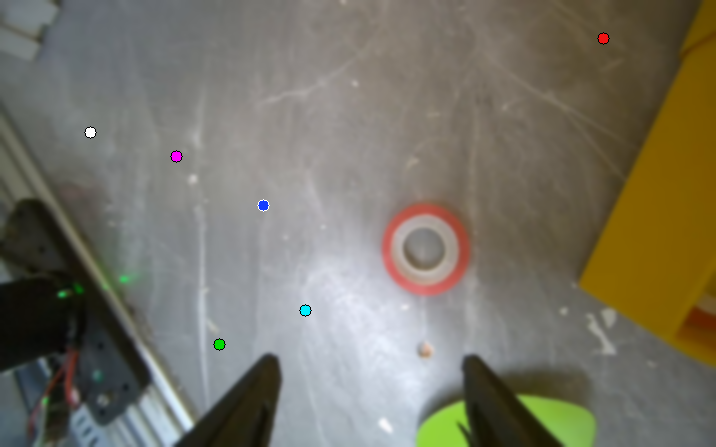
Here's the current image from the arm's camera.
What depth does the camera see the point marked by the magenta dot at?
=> ~7.8 inches
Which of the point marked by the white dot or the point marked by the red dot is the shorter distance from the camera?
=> the point marked by the red dot
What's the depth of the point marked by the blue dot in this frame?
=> ~7.1 inches
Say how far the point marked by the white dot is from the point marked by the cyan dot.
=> ~9.5 inches
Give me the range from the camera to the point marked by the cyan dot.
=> ~7.0 inches
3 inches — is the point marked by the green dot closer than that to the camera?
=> no
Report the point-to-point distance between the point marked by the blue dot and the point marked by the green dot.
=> ~4.3 inches
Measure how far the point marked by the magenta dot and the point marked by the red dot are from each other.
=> ~11.1 inches
